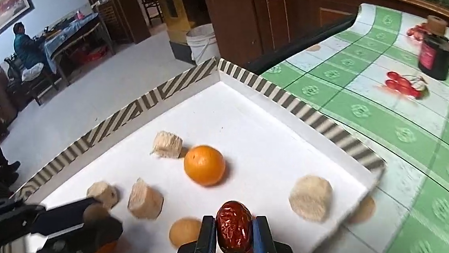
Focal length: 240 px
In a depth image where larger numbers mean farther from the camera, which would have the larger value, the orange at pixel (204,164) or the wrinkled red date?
the orange

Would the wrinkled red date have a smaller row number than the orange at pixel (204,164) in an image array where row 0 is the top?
no

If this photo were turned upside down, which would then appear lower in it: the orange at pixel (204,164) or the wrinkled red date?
the orange

